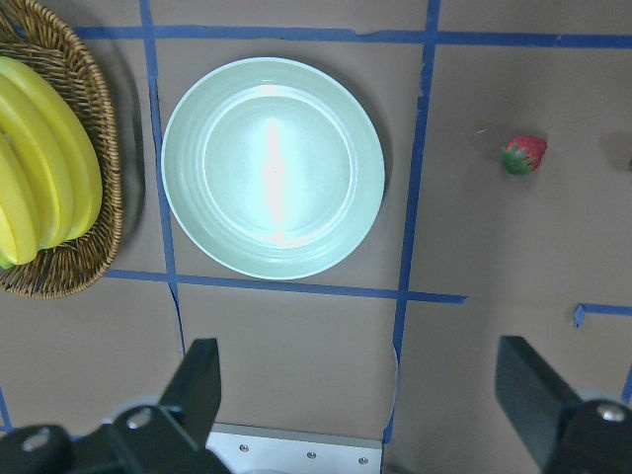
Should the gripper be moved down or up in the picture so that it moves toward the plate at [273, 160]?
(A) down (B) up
(B) up

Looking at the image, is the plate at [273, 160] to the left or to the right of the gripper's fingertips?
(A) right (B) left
(B) left

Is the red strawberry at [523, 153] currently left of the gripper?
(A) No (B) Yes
(A) No

